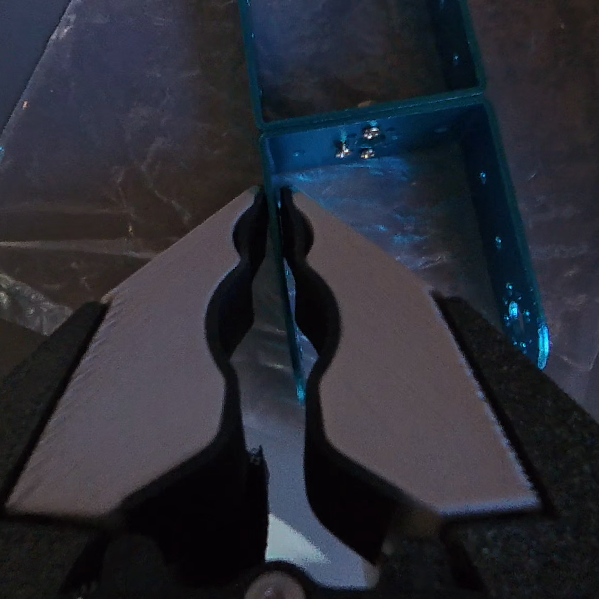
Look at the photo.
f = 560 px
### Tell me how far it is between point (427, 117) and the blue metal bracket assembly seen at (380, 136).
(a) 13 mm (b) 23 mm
a

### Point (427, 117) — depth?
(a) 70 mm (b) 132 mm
b

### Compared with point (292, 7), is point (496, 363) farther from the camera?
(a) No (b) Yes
a

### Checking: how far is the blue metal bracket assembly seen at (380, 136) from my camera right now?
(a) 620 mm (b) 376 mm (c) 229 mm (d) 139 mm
d

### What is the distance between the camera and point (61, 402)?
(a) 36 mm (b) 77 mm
b

